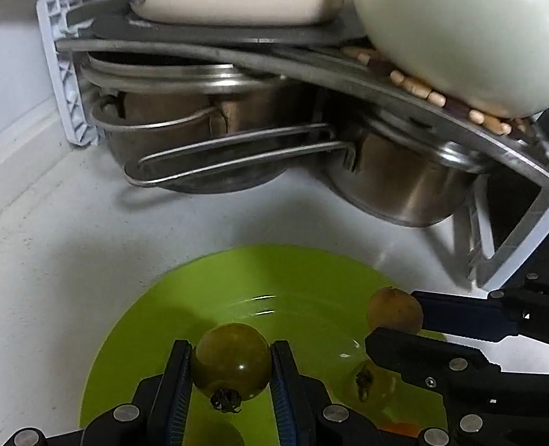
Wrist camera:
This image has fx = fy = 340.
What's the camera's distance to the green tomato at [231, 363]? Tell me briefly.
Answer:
I'd say 3.8 in.
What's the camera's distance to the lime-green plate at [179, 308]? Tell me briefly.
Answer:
I'd say 7.3 in.
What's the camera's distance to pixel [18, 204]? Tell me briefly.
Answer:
I'd say 9.5 in.
